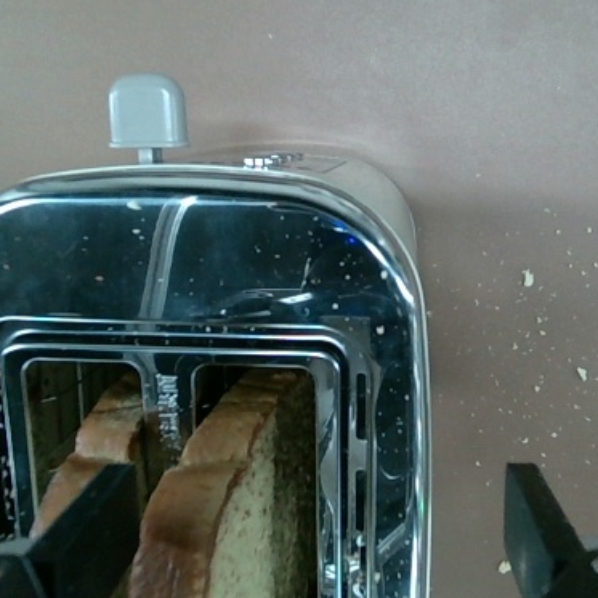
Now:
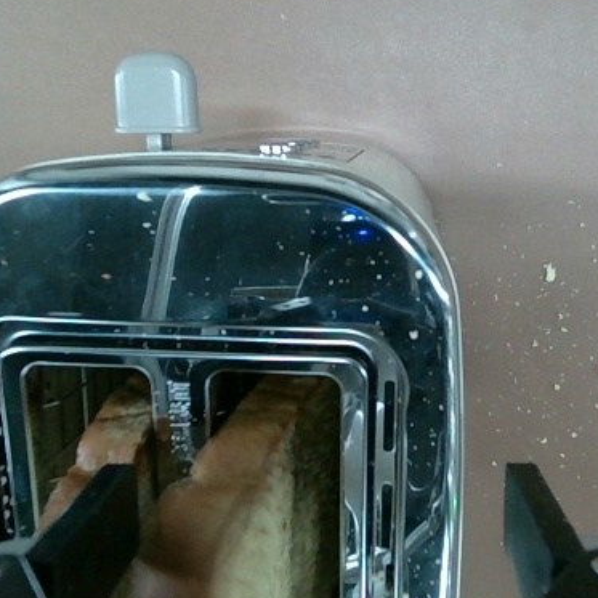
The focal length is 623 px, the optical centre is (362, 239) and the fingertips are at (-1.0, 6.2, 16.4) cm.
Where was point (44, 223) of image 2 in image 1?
[42, 230]
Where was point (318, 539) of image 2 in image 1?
[296, 531]
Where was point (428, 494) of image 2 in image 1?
[402, 482]
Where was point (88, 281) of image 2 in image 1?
[83, 283]
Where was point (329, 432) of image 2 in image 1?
[307, 427]
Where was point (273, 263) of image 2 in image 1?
[251, 265]
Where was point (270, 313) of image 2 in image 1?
[252, 311]
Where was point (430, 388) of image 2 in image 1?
[396, 379]
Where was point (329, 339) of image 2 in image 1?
[304, 334]
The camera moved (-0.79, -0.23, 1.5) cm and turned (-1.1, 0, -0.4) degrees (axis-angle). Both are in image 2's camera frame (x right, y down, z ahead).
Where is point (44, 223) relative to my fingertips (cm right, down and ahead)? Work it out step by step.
Match in image 1: (42, 230)
Lens distortion: small
With the camera's turn undone = (42, 230) rotated by (1.1, 0, 0.4) degrees = (42, 216)
Parallax in y = 216 - 223 = -7 px, too small to triangulate
Depth: about 15.9 cm
Right of the camera = (x - centre x) * depth / focal length = (44 - 362) * 15.9 / 623 = -8.1 cm
Down from the camera = (y - centre y) * depth / focal length = (223 - 239) * 15.9 / 623 = -0.4 cm
Offset = (right, down, depth) - fingertips = (-8.1, -0.4, 15.9) - (-1.0, 6.2, 16.4) = (-7.1, -6.6, -0.5) cm
Would the fingertips close on that exact spot? no
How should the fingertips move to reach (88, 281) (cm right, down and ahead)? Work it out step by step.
Match in image 1: (83, 283)
Lens distortion: small
With the camera's turn undone = (83, 283) rotated by (1.1, 0, 0.4) degrees = (83, 269)
Parallax in y = 269 - 281 = -12 px
Pixels from centre = 269 - 239 = 30 px
Depth = (focal length * move down - pixels from centre * move ahead) / parallax = (623 * (-0.23) - 30 * 1.5) / (-12) = (-143.29 - 45) / (-12) = -188.29 / (-12) = 15.7 cm
Right of the camera = (x - centre x) * depth / focal length = (88 - 362) * 15.7 / 623 = -6.9 cm
Down from the camera = (y - centre y) * depth / focal length = (281 - 239) * 15.7 / 623 = 1.1 cm
Offset = (right, down, depth) - fingertips = (-6.9, 1.1, 15.7) - (-1.0, 6.2, 16.4) = (-5.9, -5.1, -0.7) cm
Would the fingertips close on that exact spot? no
